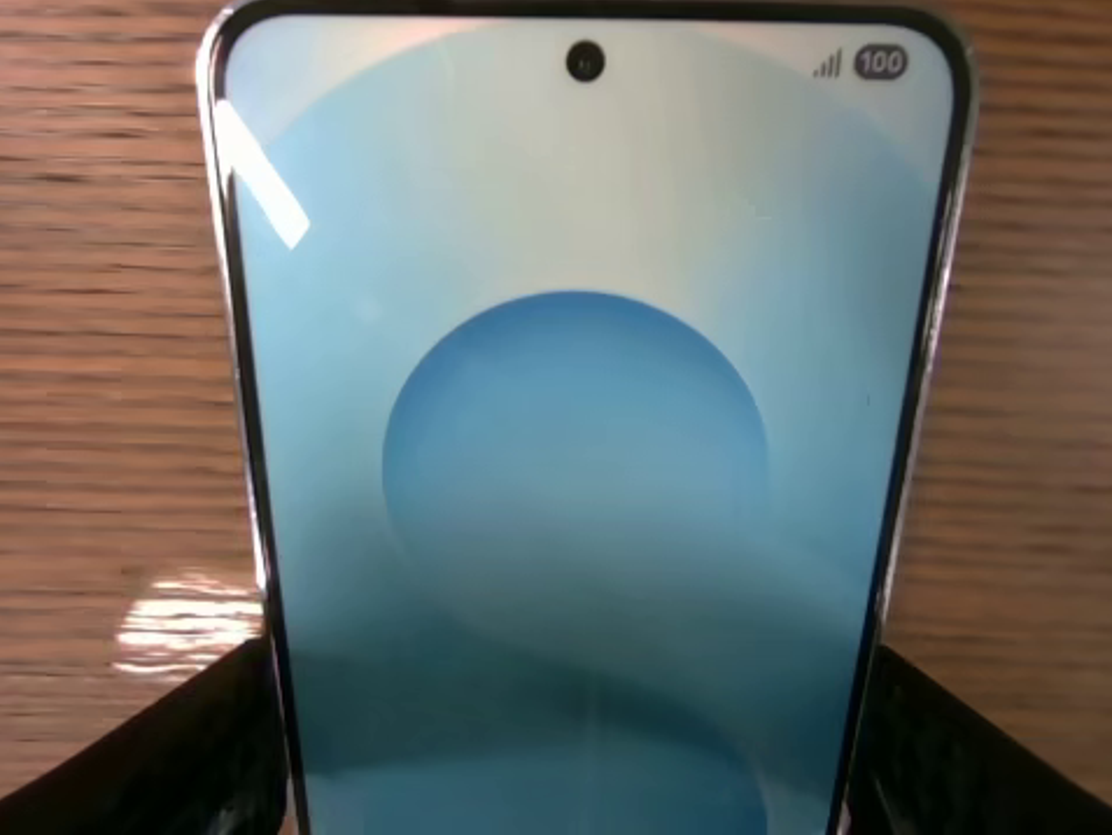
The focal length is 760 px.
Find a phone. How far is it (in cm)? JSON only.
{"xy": [586, 208], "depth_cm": 7.5}
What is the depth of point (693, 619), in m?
0.088
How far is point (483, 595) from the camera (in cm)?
8.7
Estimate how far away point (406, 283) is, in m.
0.077
